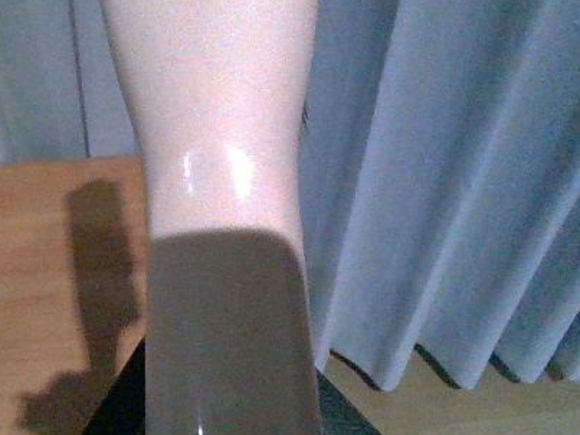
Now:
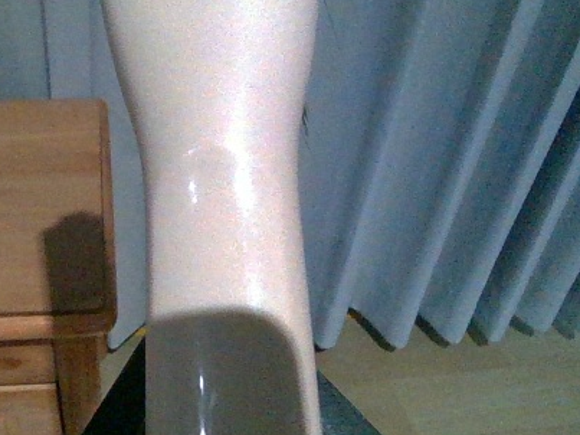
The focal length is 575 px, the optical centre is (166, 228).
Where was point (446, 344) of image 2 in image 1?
[521, 384]
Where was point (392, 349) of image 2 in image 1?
[460, 389]
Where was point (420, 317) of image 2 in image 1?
[495, 355]
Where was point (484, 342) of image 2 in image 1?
[563, 381]
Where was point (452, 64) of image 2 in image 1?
[552, 101]
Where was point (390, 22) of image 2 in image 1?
[483, 60]
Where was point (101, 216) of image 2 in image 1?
hidden
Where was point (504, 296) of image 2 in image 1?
out of view
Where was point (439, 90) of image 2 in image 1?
[534, 129]
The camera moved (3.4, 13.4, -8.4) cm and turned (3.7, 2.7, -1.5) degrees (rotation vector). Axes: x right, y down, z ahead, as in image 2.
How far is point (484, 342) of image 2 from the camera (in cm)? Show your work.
Match in image 1: (563, 381)
Lens distortion: too large to triangulate
Depth by eye ≈ 118.7 cm
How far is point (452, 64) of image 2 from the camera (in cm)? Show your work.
Match in image 1: (552, 101)
Lens distortion: small
Without the rotation = (552, 101) rotated by (-3.7, -2.7, 1.5) degrees = (512, 152)
Disparity in y = 152 − 64 = 88 px
Pixels from centre = 152 − 228 = -76 px
Depth = (focal length × move down − pixels from centre × move ahead) ÷ disparity = (575 × 13.4 − (-76) × (-8.4)) ÷ 88 = (7705 − 638.4) ÷ 88 = 7066.6 ÷ 88 = 80.3 cm
